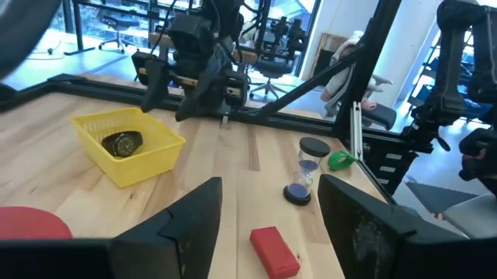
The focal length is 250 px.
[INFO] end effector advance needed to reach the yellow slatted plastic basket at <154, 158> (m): 0.234
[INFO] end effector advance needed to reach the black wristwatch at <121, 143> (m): 0.282
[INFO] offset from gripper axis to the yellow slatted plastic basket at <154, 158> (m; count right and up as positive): [-0.149, -0.090]
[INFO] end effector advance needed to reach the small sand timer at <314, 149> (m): 0.237
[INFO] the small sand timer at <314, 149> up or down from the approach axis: down
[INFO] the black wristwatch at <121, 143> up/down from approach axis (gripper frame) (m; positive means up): -0.086
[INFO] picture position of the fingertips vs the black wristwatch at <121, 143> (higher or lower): lower
